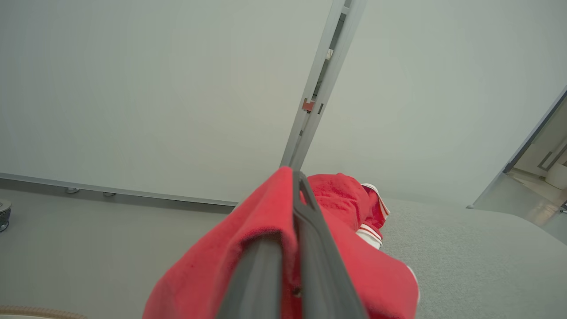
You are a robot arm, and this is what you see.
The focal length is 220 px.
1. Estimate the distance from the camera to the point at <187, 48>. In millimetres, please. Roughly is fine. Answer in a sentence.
It's 537mm away.
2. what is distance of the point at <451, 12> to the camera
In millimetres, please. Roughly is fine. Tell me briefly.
594mm or so.
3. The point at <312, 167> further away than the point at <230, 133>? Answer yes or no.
Yes
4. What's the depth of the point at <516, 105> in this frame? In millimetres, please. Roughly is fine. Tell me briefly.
786mm from the camera.
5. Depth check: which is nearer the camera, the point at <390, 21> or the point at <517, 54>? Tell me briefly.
Should be the point at <390, 21>.
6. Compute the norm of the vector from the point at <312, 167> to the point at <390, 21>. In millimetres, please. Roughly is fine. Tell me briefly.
Around 494mm, point to point.
